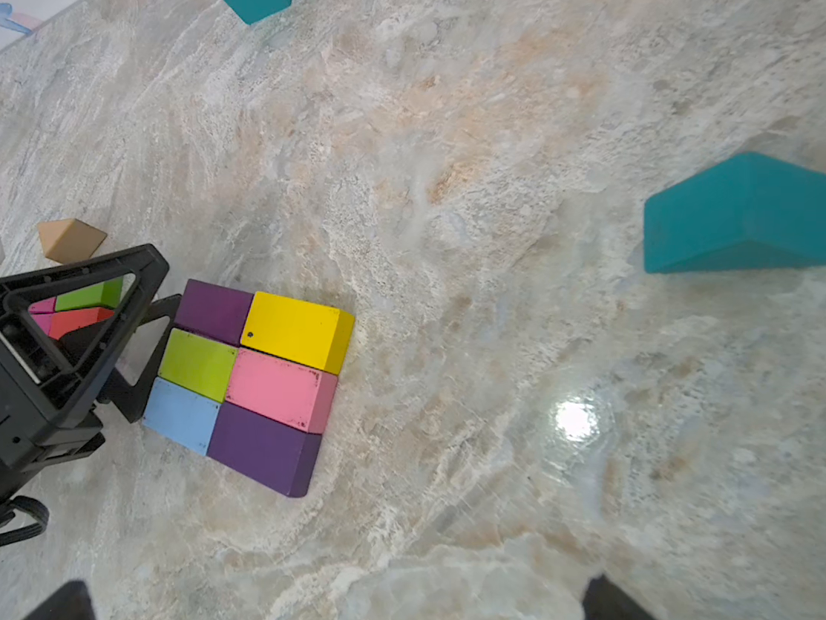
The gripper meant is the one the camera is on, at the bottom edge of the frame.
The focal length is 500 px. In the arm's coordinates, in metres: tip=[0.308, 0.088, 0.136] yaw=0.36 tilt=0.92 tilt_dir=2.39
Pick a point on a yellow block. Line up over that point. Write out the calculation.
Yellow block: pixel (295, 330)
Spot straight below the gripper: (508, 557)
Gap right in the image ≈ -0.096 m
Gap up in the image ≈ 0.099 m
Image right, in the arm's axes = (cos(yaw), sin(yaw)) = (cos(0.36), sin(0.36)) = (0.936, 0.352)
Image up, in the arm's axes = (-sin(yaw), cos(yaw)) = (-0.352, 0.936)
Move = gap right × image right + gap up × image up = -0.096 × (0.936, 0.352) + 0.099 × (-0.352, 0.936) = (-0.125, 0.059) m
New position = tip + move = (0.308, 0.088) + (-0.125, 0.059) = (0.183, 0.147) m
Distance to move = √((-0.125)² + 0.059²) = 0.138 m
Already lined up (within 0.02 m)? 0.138 ≥ 0.02, so no
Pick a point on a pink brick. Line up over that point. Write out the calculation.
Pink brick: pixel (275, 388)
Spot straight below the gripper: (508, 557)
Gap right in the image ≈ -0.108 m
Gap up in the image ≈ 0.072 m
Image right, in the arm's axes = (cos(yaw), sin(yaw)) = (cos(0.36), sin(0.36)) = (0.936, 0.352)
Image up, in the arm's axes = (-sin(yaw), cos(yaw)) = (-0.352, 0.936)
Move = gap right × image right + gap up × image up = -0.108 × (0.936, 0.352) + 0.072 × (-0.352, 0.936) = (-0.126, 0.029) m
New position = tip + move = (0.308, 0.088) + (-0.126, 0.029) = (0.182, 0.117) m
Distance to move = √((-0.126)² + 0.029²) = 0.129 m
Already lined up (within 0.02 m)? 0.129 ≥ 0.02, so no
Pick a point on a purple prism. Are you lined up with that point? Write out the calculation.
Purple prism: pixel (255, 444)
Spot straight below the gripper: (508, 557)
Gap right in the image ≈ -0.119 m
Gap up in the image ≈ 0.046 m
Image right, in the arm's axes = (cos(yaw), sin(yaw)) = (cos(0.36), sin(0.36)) = (0.936, 0.352)
Image up, in the arm's axes = (-sin(yaw), cos(yaw)) = (-0.352, 0.936)
Move = gap right × image right + gap up × image up = -0.119 × (0.936, 0.352) + 0.046 × (-0.352, 0.936) = (-0.128, 0.001) m
New position = tip + move = (0.308, 0.088) + (-0.128, 0.001) = (0.180, 0.089) m
Distance to move = √((-0.128)² + 0.001²) = 0.128 m
Lined up (within 0.02 m)? 0.128 ≥ 0.02, so no
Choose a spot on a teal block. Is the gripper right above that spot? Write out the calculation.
Teal block: pixel (750, 215)
Spot straight below the gripper: (508, 557)
Gap right in the image ≈ 0.095 m
Gap up in the image ≈ 0.101 m
Image right, in the arm's axes = (cos(yaw), sin(yaw)) = (cos(0.36), sin(0.36)) = (0.936, 0.352)
Image up, in the arm's axes = (-sin(yaw), cos(yaw)) = (-0.352, 0.936)
Move = gap right × image right + gap up × image up = 0.095 × (0.936, 0.352) + 0.101 × (-0.352, 0.936) = (0.053, 0.128) m
New position = tip + move = (0.308, 0.088) + (0.053, 0.128) = (0.361, 0.216) m
Distance to move = √(0.053² + 0.128²) = 0.139 m
Lined up (within 0.02 m)? 0.139 ≥ 0.02, so no
